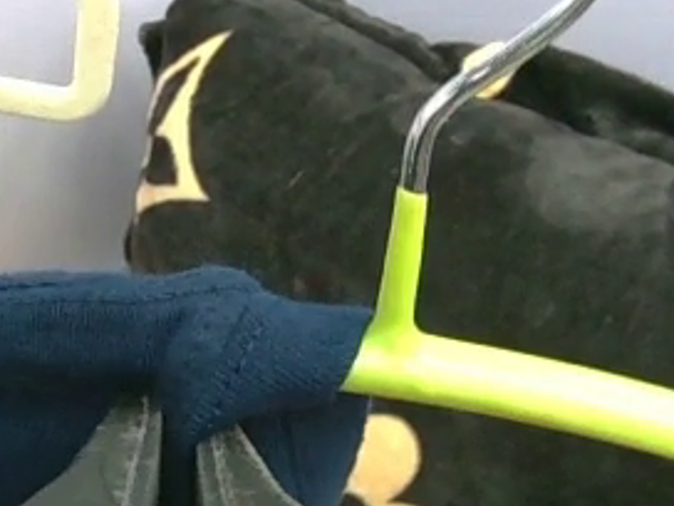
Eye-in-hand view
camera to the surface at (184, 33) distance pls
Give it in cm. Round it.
62
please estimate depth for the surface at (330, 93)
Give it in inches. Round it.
23
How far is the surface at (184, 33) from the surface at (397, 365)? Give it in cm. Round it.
53
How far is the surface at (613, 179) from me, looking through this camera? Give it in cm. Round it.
53
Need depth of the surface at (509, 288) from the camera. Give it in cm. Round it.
50
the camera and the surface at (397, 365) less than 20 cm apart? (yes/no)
Yes.
